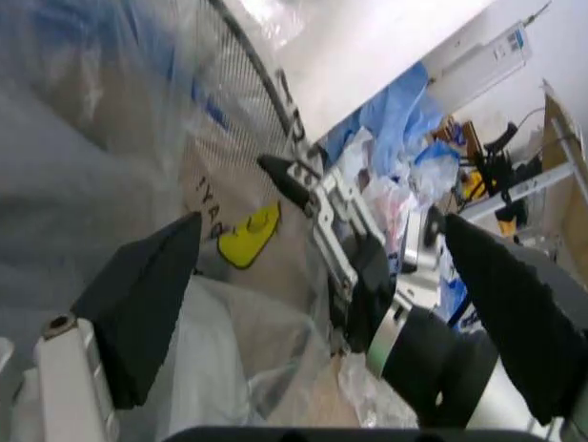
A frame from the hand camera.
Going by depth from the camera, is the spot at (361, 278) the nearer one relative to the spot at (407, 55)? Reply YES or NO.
YES
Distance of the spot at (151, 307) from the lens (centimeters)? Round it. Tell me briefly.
Estimated at 9 centimeters.
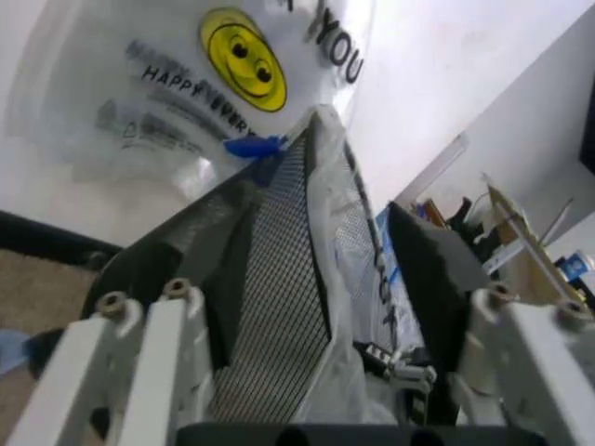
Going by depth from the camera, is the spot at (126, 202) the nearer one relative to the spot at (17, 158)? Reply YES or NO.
NO
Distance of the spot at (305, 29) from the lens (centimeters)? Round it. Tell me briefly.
Estimated at 35 centimeters.
